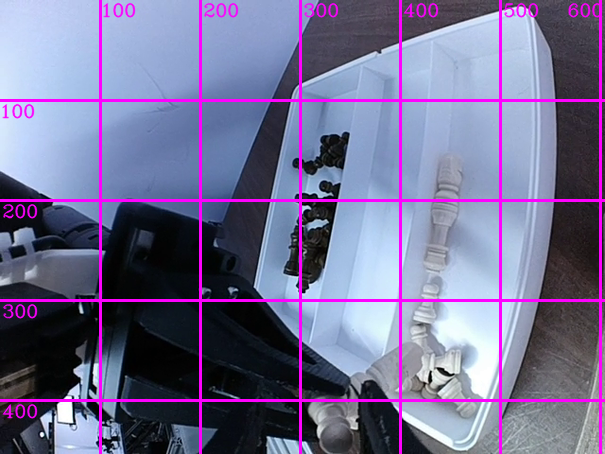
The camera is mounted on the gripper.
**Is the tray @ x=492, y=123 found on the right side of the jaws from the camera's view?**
Yes.

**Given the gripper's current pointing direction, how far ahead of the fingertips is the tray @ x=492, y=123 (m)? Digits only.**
0.143

